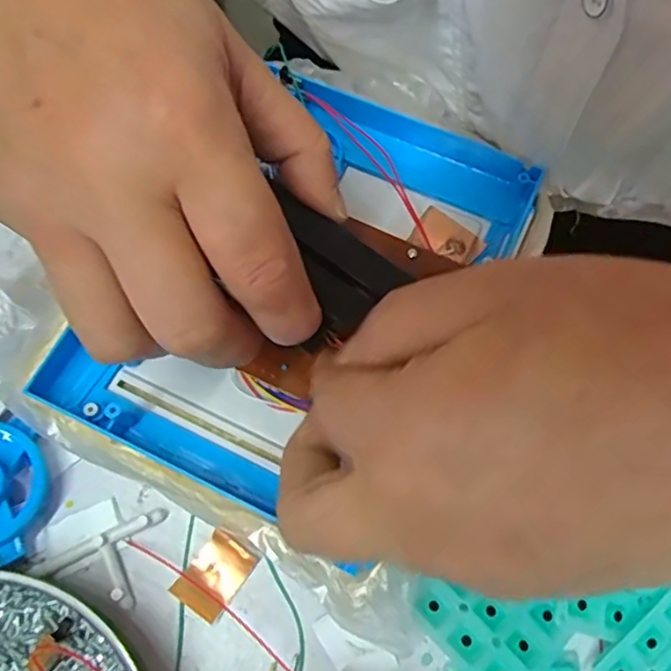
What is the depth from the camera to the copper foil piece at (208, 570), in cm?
22.8
